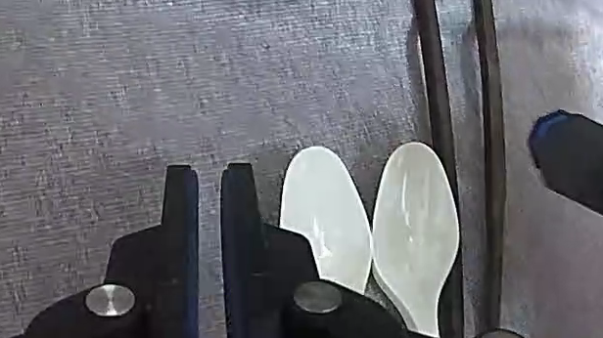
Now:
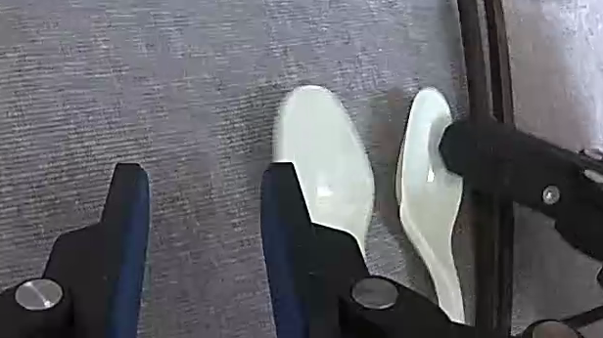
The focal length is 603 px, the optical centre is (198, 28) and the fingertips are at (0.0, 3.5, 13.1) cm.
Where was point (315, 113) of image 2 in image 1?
[318, 175]
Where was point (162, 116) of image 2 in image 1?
[148, 179]
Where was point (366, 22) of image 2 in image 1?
[359, 76]
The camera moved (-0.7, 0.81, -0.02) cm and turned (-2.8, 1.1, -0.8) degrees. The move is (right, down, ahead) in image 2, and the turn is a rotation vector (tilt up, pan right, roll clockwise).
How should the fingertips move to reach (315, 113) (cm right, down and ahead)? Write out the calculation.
Match in image 1: (318, 175)
Lens distortion: small
Without the rotation = (318, 175) rotated by (2.8, -1.1, 0.8) degrees = (303, 145)
Disparity in y = 145 - 113 = 32 px
Pixels from centre = 145 - 28 = 117 px
Depth = (focal length * move down - pixels from centre * move ahead) / disparity = (603 * 0.81 - 117 * (-0.02)) / 32 = (488.43 - (-2.34)) / 32 = 490.77 / 32 = 15.3 cm
Right of the camera = (x - centre x) * depth / focal length = (315 - 198) * 15.3 / 603 = 3.0 cm
Down from the camera = (y - centre y) * depth / focal length = (113 - 28) * 15.3 / 603 = 2.2 cm
From the fingertips = (right, down, depth) - fingertips = (3.0, 2.2, 15.3) - (0.0, 3.5, 13.1) = (3.0, -1.3, 2.2) cm
Between the fingers? no
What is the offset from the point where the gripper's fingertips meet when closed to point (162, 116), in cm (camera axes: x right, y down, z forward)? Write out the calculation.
Match in image 1: (148, 179)
Lens distortion: too large to triangulate
Depth by eye: about 14.0 cm
Right of the camera = (x - centre x) * depth / focal length = (162 - 198) * 14.0 / 603 = -0.8 cm
Down from the camera = (y - centre y) * depth / focal length = (116 - 28) * 14.0 / 603 = 2.0 cm
From the fingertips = (right, down, depth) - fingertips = (-0.8, 2.0, 14.0) - (0.0, 3.5, 13.1) = (-0.8, -1.5, 0.9) cm
Between the fingers? maybe
